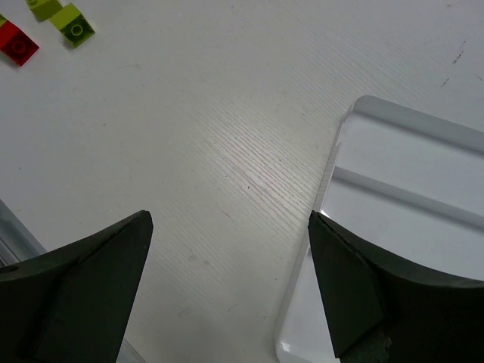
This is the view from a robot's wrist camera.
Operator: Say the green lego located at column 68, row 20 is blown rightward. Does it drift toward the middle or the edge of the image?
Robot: the middle
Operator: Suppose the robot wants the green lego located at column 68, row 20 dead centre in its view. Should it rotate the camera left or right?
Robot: left
